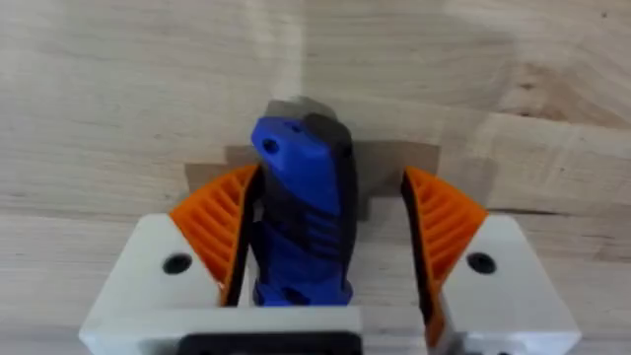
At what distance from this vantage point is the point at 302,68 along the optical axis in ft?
0.56

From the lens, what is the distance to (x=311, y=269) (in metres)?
0.20

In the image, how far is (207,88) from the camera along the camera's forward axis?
0.17m

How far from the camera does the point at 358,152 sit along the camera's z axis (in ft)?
0.64

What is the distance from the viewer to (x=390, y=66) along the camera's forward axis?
0.17 m

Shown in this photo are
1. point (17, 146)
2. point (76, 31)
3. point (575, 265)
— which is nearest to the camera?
point (76, 31)

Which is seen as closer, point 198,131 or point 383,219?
point 198,131

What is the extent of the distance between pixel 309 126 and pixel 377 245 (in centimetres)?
9.0

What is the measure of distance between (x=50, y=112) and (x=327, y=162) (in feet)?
0.44

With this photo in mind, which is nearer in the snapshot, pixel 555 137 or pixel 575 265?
pixel 555 137

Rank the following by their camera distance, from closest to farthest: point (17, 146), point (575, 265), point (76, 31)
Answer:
point (76, 31) → point (17, 146) → point (575, 265)

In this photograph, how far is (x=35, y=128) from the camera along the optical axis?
173mm

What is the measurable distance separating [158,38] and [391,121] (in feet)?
0.38

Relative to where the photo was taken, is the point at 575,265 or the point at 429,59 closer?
the point at 429,59

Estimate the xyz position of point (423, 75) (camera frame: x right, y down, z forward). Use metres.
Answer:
(0.050, -0.047, 0.175)

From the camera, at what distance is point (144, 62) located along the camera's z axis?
162 millimetres

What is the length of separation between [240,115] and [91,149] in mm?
77

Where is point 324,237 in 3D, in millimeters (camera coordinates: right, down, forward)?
(3, 36, 198)

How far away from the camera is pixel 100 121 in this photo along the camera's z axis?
17.4 cm

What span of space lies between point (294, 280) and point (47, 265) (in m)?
0.15

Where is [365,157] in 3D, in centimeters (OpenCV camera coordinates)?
(2.5, -0.8, 19.6)

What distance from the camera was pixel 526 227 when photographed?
0.23 meters

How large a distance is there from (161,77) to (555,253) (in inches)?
10.43
